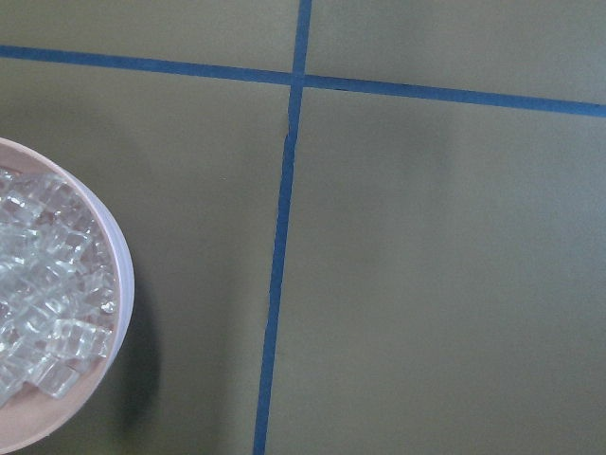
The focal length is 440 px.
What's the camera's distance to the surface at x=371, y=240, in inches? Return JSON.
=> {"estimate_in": 14.3}
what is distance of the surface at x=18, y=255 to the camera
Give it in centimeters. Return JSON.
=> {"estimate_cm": 30.1}
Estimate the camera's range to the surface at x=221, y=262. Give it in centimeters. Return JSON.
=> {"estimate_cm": 36.4}
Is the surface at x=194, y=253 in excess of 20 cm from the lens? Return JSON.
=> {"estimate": true}
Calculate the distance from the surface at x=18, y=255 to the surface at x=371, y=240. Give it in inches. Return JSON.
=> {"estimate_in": 10.3}
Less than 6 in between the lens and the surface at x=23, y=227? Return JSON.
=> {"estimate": false}
